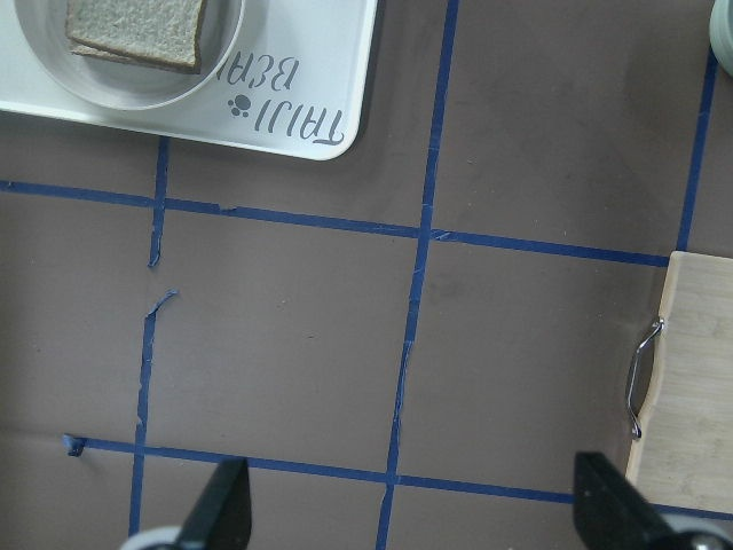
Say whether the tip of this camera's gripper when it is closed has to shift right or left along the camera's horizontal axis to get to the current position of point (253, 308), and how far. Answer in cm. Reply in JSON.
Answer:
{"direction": "left", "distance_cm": 12.3}

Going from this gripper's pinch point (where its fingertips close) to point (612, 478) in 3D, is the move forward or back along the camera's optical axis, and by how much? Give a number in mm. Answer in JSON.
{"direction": "back", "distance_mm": 31}

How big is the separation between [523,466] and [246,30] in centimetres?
48.2

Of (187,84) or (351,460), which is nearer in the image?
(187,84)

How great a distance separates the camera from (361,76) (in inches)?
18.36

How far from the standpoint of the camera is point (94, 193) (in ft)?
1.594

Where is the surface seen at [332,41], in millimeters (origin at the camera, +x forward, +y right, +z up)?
(471, -36, 204)

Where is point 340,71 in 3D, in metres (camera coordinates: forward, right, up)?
(0.474, -0.029, 0.179)

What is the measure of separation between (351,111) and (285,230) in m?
0.123

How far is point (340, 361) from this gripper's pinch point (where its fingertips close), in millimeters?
347

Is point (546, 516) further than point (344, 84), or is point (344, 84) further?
point (546, 516)

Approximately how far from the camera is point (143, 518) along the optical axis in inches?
20.57

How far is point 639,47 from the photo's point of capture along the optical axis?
0.470m

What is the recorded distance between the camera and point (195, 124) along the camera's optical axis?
18.85 inches

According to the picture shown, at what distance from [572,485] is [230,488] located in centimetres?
47.5

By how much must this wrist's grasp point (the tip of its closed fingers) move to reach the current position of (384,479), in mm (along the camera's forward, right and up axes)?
(356, 0, -143)

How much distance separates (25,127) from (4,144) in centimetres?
2.6

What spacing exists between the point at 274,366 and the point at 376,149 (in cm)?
22.4

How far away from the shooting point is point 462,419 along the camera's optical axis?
1.669ft

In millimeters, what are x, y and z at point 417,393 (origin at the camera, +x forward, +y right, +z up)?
(507, 42, -117)

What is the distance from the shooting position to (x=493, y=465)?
20.21 inches

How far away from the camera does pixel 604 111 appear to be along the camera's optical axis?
18.77 inches

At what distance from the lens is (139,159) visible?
483mm

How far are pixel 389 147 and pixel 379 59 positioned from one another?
0.078 m
